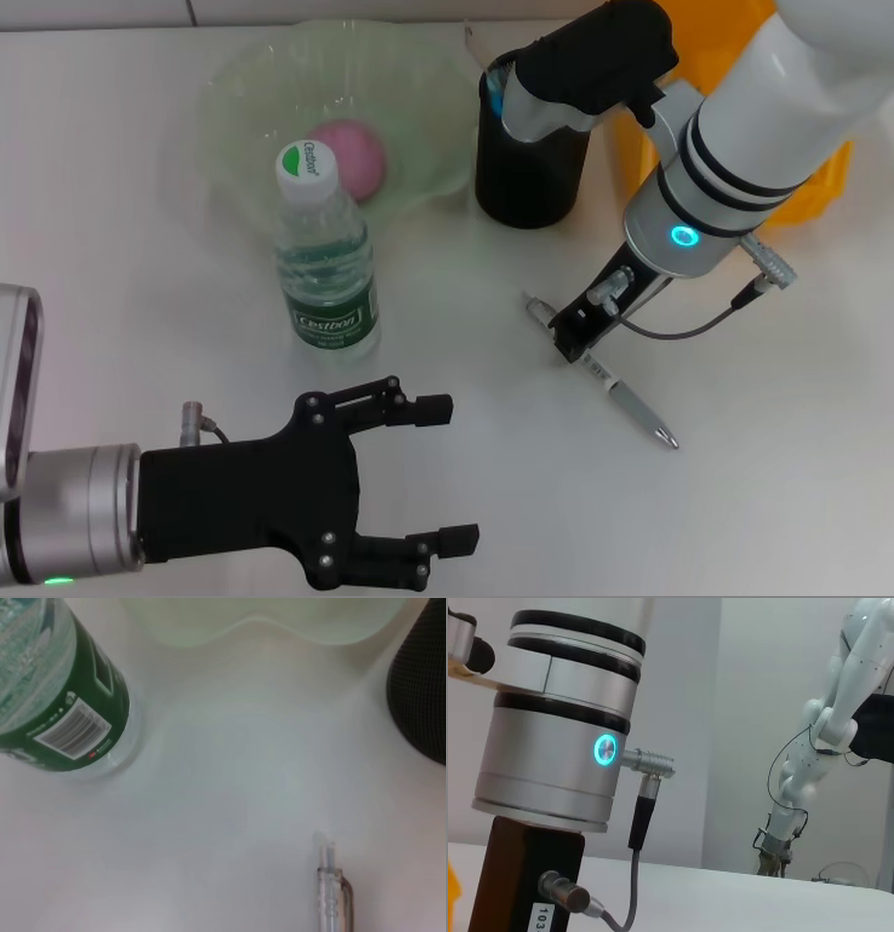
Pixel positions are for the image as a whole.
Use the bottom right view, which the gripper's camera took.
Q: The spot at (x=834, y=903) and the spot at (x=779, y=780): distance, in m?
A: Estimated: 1.45 m.
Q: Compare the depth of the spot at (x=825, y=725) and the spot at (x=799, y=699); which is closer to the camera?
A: The spot at (x=825, y=725), by the look of it.
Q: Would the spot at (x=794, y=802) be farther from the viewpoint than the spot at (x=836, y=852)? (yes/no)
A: No
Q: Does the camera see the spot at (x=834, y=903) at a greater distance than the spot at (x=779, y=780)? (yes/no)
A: No
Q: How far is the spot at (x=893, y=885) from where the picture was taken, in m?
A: About 2.08 m from the camera.
